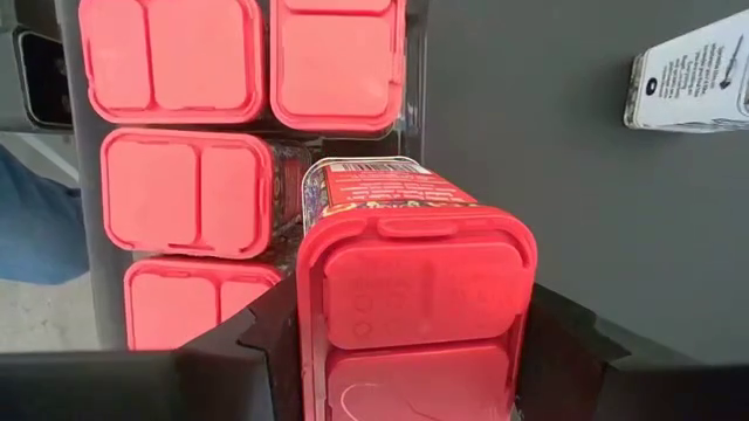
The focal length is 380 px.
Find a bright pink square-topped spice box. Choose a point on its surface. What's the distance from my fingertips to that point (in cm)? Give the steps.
Where the fingertips would meet: at (413, 277), depth ≈ 10.9 cm
Bright pink square-topped spice box: at (412, 306), depth ≈ 7.2 cm
Forward = object depth - fingertip depth = 7.2 - 10.9 = -3.7 cm
Right of the fingertips ≈ -0.4 cm
Down from the fingertips ≈ -0.1 cm
Total distance = √(forward² + right² + down²) = √((-3.7)² + (-0.4)² + (-0.1)²) = 3.7 cm
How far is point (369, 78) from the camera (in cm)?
13.5
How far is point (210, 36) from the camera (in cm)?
13.7
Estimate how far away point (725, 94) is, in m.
0.15
